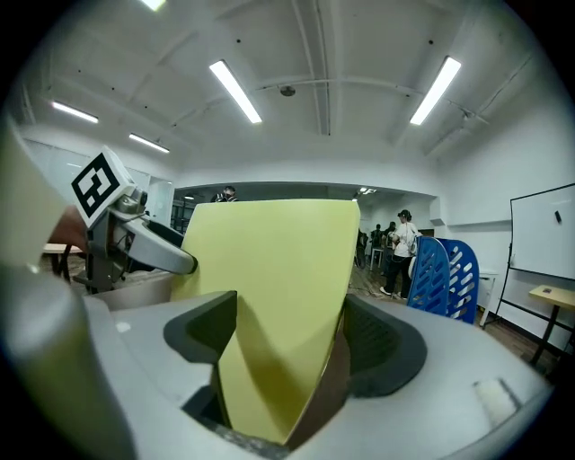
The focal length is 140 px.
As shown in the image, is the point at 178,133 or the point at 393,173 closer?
the point at 393,173

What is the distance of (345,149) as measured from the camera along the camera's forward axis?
2653mm

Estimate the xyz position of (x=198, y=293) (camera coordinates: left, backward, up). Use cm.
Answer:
(10.8, -13.2, -7.7)

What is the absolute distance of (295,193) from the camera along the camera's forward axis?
5.225 metres

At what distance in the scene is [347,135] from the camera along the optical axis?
103.75 inches

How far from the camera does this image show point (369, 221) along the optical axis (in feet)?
16.127

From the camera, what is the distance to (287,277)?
0.281 ft

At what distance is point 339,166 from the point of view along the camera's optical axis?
2.683m

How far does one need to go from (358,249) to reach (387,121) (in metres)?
2.702

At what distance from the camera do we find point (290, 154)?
2.972m

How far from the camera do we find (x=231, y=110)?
7.865 ft

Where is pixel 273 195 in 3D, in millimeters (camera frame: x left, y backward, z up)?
(662, -5270, 1292)

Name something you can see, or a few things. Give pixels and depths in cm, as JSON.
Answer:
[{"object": "sheet", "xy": [269, 296], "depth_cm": 8.5}]

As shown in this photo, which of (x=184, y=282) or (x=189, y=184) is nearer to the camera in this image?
(x=184, y=282)

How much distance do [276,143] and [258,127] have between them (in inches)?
25.55

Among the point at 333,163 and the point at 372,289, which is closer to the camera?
the point at 372,289

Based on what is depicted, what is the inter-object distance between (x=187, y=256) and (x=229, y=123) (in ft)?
13.420

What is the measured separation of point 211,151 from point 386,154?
4.874 m
